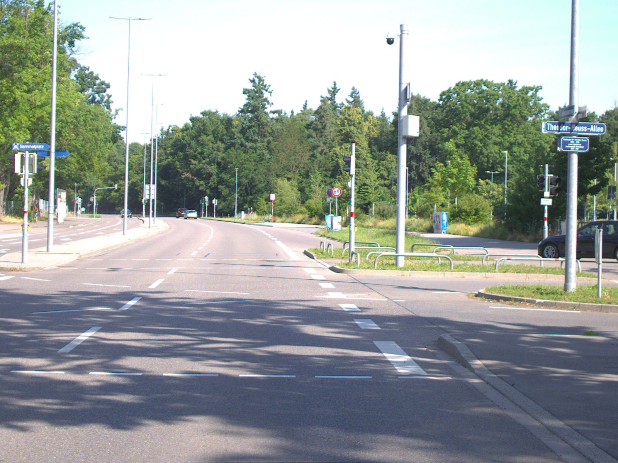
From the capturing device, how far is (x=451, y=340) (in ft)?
49.3

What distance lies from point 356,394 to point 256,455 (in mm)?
2924

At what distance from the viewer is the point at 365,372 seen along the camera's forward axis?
12496mm

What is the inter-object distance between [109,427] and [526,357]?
5538 mm

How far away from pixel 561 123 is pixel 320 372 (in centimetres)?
1232

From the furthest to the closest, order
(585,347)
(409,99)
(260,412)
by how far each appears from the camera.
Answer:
(409,99) > (585,347) > (260,412)

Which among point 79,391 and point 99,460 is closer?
point 99,460

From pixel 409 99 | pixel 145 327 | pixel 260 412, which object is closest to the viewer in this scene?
pixel 260 412

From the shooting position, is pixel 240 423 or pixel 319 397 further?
pixel 319 397

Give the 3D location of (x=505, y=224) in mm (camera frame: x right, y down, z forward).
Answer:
(10804, -368, 72923)

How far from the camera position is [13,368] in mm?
12207

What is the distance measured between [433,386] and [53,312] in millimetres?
9047

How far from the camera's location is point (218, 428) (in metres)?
9.15

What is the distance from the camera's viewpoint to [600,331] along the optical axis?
17.8 meters

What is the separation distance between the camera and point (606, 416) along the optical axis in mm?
9813

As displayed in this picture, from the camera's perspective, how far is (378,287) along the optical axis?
26004 millimetres

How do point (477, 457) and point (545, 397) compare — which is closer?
point (477, 457)

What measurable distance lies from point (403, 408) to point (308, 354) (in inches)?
149

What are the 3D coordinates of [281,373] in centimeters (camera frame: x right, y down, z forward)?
(-25, 131, 1227)

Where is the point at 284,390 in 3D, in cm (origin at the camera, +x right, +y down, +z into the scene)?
(-21, 133, 1112)

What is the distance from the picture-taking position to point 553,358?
13.4 meters

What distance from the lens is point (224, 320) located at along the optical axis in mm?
18015

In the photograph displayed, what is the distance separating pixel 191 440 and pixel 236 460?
778 millimetres
